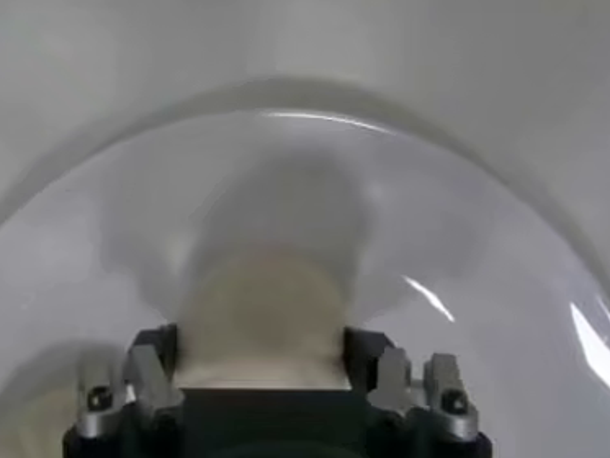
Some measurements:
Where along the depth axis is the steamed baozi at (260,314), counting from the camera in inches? Roughly 8.9 inches
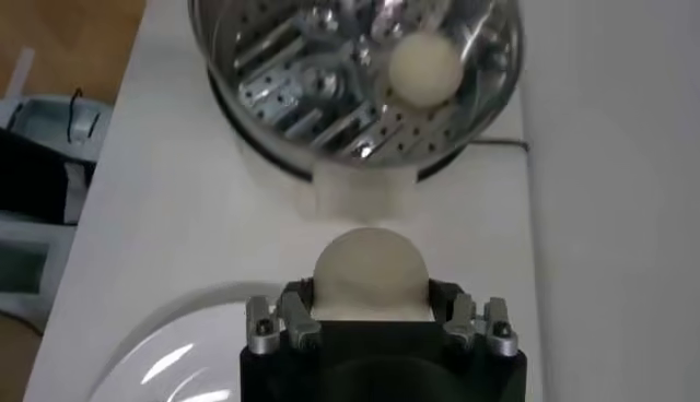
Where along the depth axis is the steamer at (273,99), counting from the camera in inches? Roughly 13.7 inches
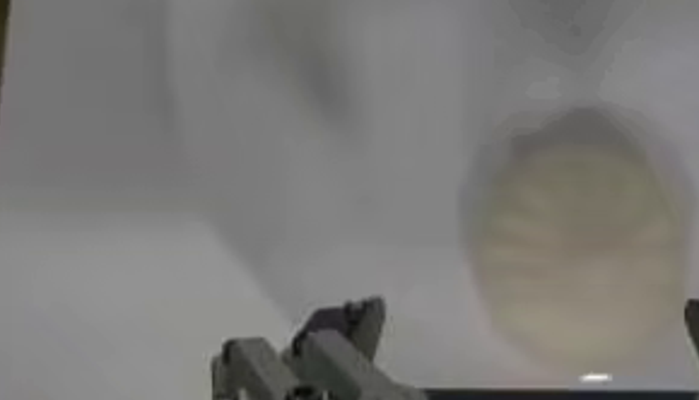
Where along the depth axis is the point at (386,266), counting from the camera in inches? Roughly 12.2 inches
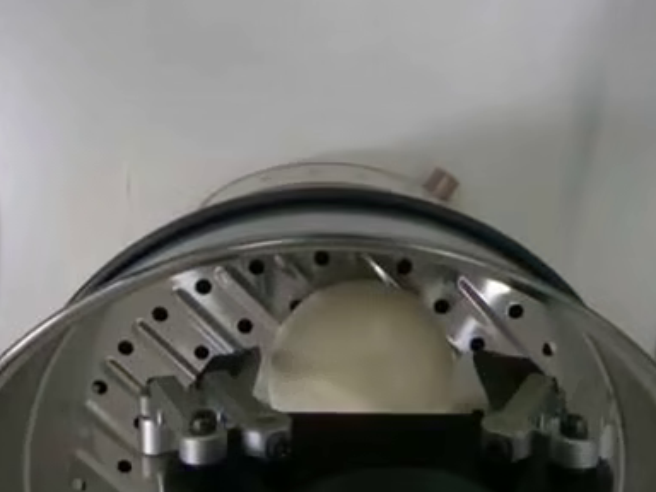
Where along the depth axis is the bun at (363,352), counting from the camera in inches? Roughly 8.5 inches
